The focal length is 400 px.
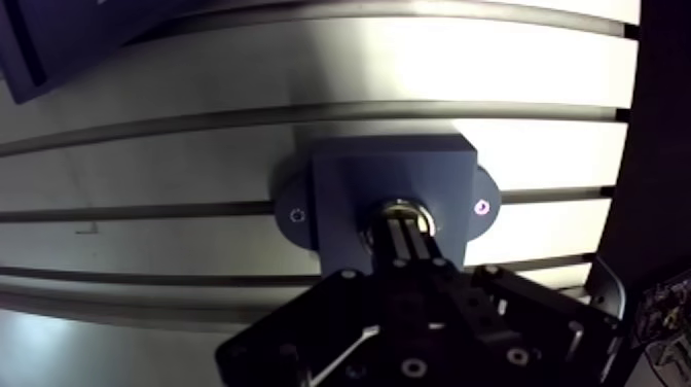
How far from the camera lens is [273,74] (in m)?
0.177

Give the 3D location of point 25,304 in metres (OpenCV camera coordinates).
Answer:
(-0.251, 0.087, 0.244)

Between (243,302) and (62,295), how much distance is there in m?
0.152

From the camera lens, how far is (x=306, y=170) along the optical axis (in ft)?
0.621

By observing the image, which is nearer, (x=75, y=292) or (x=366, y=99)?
(x=366, y=99)

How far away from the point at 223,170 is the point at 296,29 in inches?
3.16

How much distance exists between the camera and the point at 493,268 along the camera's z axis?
130 millimetres

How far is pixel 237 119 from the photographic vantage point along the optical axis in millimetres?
192

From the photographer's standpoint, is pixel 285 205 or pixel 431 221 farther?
pixel 285 205

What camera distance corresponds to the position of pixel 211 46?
0.170 metres

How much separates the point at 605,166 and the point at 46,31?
32.4 centimetres

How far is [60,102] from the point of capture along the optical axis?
0.590 ft

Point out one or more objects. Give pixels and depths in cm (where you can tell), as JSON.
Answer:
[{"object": "small metal ring", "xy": [403, 208]}, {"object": "slotted table", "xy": [307, 63], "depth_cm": 17.4}, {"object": "housing", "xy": [350, 185], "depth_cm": 17.5}]

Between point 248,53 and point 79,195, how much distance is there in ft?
0.447

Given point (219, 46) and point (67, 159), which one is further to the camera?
point (67, 159)

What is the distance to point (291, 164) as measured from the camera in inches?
7.77

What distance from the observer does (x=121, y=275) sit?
9.38 inches

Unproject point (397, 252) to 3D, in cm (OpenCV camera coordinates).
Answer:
(2.5, 2.1, 14.8)
